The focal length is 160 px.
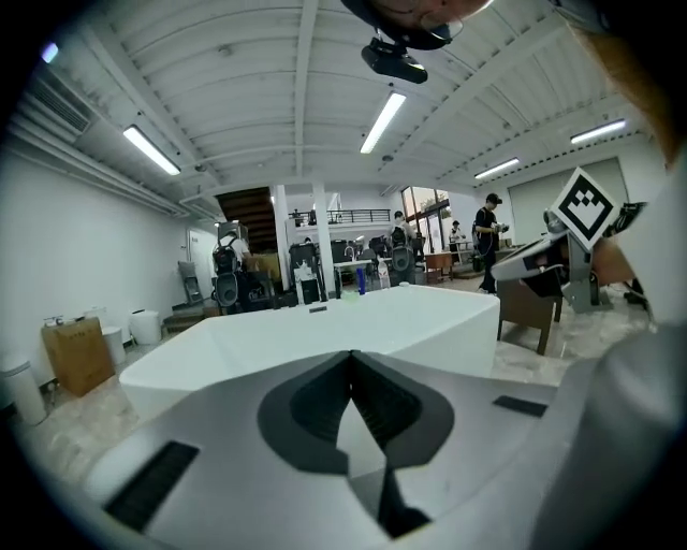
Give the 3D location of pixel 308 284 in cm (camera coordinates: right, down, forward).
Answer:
(-60.6, 15.3, 253.7)

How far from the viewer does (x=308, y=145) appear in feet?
6.679

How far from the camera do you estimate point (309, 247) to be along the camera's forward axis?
293.7cm

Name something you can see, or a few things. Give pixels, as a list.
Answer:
- bathtub (323, 338)

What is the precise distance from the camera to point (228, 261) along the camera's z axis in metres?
1.853

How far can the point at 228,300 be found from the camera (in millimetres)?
1832

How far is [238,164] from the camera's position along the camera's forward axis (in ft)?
6.953

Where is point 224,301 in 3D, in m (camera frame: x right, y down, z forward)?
(-1.587, 0.350, 1.810)

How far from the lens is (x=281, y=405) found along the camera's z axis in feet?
0.197

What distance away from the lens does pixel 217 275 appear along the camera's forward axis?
6.004 feet

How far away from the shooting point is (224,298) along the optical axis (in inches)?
71.58

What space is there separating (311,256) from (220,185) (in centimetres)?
219.3
